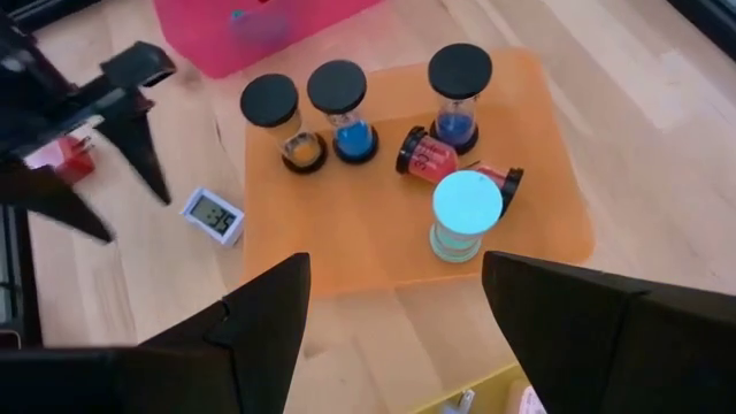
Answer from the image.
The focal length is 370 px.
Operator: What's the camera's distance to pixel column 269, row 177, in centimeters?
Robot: about 38 cm
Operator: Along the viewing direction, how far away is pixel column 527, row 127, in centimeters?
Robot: about 36 cm
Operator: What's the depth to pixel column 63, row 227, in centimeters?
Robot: about 40 cm
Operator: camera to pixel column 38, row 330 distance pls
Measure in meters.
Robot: about 0.36 m
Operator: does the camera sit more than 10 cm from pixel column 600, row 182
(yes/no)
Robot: yes
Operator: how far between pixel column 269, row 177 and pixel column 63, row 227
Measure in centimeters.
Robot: about 23 cm
